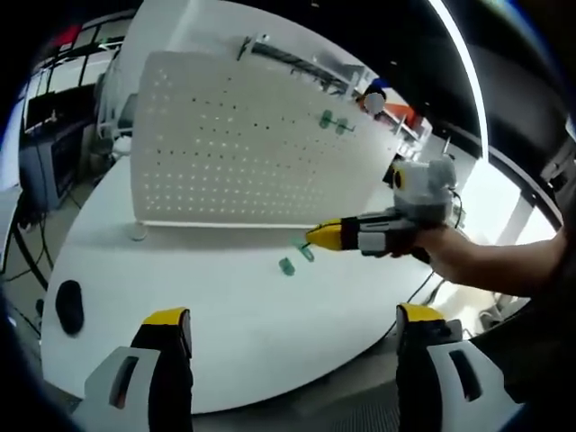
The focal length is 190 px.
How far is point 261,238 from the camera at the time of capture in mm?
481

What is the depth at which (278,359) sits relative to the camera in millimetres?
241

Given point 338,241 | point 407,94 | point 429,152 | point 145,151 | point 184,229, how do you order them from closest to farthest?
point 338,241 < point 145,151 < point 184,229 < point 407,94 < point 429,152

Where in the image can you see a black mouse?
(69, 305)

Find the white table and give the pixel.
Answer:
(226, 314)

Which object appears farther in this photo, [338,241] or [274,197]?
[274,197]

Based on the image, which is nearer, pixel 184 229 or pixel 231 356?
pixel 231 356

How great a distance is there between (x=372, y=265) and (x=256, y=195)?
0.40m

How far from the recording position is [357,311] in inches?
14.70

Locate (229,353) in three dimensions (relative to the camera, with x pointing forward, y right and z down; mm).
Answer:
(225, -92, 200)

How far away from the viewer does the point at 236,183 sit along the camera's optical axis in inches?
15.94

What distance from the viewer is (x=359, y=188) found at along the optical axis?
0.59m

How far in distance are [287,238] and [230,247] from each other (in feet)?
0.53

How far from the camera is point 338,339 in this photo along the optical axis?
0.30 meters

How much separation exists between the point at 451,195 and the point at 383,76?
407.0cm

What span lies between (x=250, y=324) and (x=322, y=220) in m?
0.41

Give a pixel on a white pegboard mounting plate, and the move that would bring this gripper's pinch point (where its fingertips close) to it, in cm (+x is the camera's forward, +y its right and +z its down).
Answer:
[235, 149], offset (23.2, -11.0, -19.1)

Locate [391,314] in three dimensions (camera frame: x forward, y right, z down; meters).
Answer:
(0.390, 0.253, 0.238)

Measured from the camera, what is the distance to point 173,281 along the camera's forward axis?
28.6 centimetres

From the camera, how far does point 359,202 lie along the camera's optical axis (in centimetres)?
63.9
